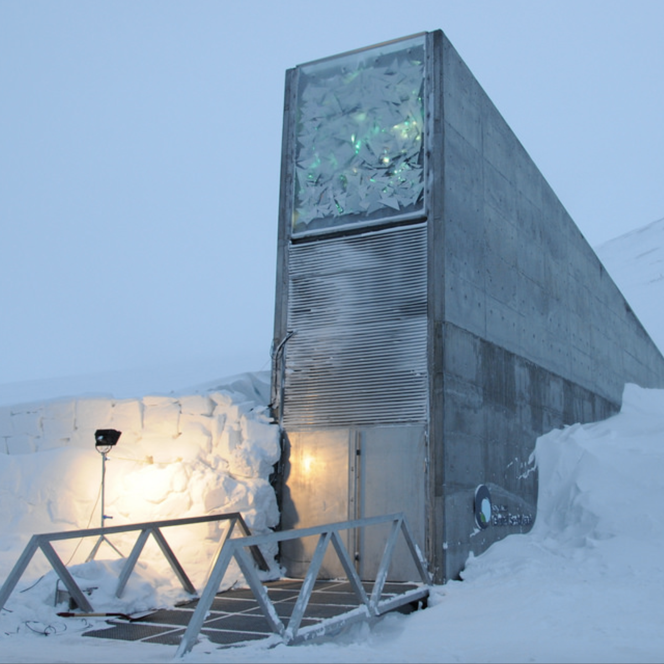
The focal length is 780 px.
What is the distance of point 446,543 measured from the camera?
773 cm

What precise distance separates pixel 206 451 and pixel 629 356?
11.2m

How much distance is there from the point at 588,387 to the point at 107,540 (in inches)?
339

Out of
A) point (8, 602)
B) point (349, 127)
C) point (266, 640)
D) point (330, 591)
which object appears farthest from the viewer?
point (349, 127)

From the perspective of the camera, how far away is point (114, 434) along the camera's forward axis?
819 cm

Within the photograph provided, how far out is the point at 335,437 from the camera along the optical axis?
8.46 metres

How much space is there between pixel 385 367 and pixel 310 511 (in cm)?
175

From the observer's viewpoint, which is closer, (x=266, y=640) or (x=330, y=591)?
(x=266, y=640)

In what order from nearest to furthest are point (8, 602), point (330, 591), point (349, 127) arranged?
point (8, 602)
point (330, 591)
point (349, 127)

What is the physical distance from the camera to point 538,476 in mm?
10219

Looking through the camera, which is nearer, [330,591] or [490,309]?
[330,591]

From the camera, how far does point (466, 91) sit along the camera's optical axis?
30.8 feet

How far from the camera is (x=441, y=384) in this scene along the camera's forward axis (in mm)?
8000

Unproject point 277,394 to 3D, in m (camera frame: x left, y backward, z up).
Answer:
(0.62, -8.90, -0.71)

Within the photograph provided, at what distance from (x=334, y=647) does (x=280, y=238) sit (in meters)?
5.20

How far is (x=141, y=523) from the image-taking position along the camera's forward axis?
21.6ft

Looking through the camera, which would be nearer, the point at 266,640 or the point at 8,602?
the point at 266,640

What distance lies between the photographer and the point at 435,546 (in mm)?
7688

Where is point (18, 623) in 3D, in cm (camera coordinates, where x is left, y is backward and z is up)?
(235, -588, -219)

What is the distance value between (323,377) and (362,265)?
1.31 m

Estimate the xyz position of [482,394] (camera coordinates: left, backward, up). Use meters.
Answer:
(-1.70, -8.86, -0.71)

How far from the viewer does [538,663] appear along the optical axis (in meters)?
4.89

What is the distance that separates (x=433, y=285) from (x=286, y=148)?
2707 millimetres
